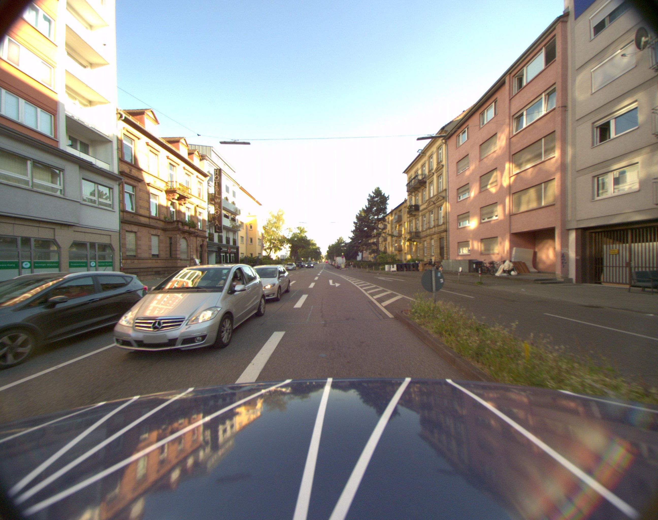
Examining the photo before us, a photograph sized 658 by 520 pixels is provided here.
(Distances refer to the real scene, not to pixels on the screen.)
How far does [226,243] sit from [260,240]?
13.2 meters

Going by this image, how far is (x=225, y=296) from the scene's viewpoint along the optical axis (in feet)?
15.3

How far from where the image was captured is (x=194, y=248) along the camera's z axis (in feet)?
90.6

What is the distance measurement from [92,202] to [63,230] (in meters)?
3.17

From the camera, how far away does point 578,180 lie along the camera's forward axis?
41.9ft

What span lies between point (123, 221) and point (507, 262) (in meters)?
28.9

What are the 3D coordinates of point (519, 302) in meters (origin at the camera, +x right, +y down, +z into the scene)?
(7.70, 1.61, 9.39)

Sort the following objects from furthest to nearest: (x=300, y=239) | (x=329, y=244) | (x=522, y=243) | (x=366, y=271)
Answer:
(x=329, y=244)
(x=300, y=239)
(x=366, y=271)
(x=522, y=243)

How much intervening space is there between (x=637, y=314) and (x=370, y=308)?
315 inches

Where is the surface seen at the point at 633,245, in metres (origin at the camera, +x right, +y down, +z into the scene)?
(16.91, -0.97, 12.89)

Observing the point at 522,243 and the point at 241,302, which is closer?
the point at 241,302

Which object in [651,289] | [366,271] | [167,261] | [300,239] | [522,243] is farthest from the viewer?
[300,239]

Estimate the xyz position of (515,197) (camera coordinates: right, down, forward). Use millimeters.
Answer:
(13655, -4774, 17059)

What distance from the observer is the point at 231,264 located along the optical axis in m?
33.1

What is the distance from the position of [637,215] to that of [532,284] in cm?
511

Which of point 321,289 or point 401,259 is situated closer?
point 321,289

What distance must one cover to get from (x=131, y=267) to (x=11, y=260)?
22.1 ft

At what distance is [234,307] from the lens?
4874mm

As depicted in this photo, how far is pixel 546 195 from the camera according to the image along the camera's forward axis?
1455 cm

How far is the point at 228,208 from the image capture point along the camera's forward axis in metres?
35.2

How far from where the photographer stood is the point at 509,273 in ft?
56.4

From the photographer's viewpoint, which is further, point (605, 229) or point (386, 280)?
point (386, 280)

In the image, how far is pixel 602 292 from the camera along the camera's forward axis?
10.5 metres
